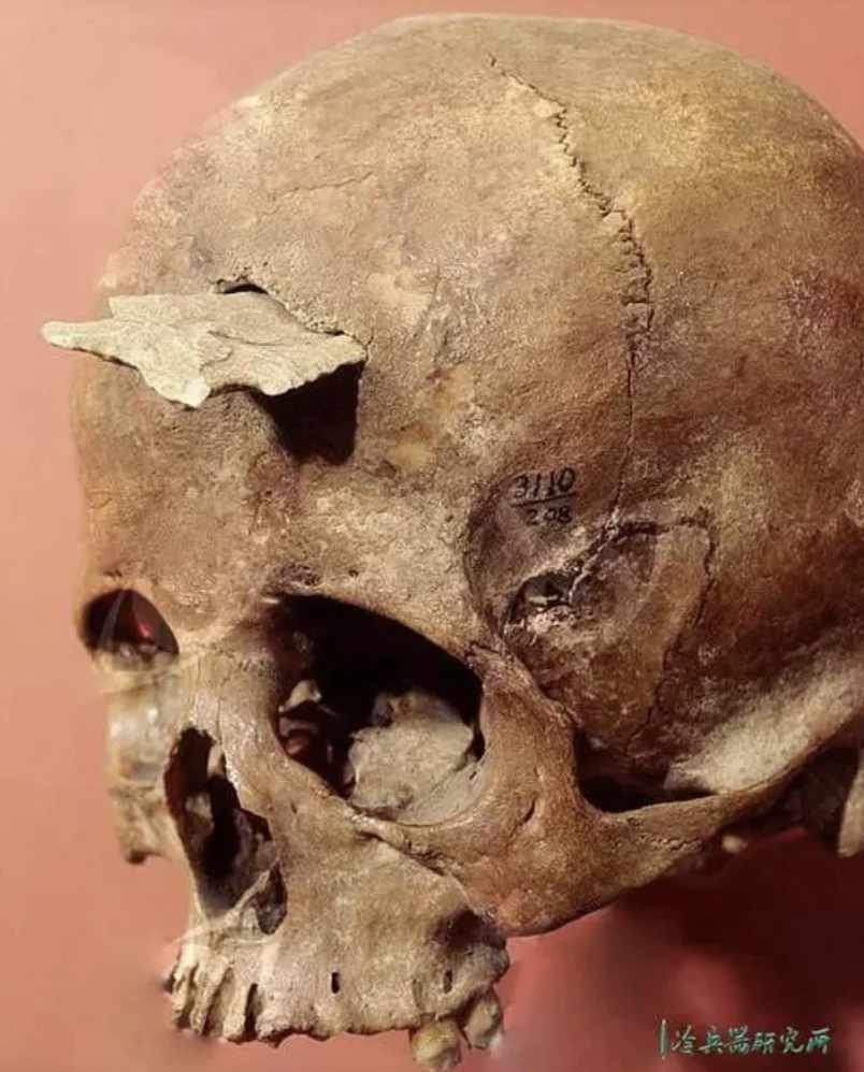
From where the picture was taken, pixel (399, 328) is about 44.0 cm away.
From where the picture was taken, the embedded stone blade is about 42.3 cm away.
The distance of pixel (501, 409) from the embedded stone blade located at (210, 344) is about 5.3 cm.
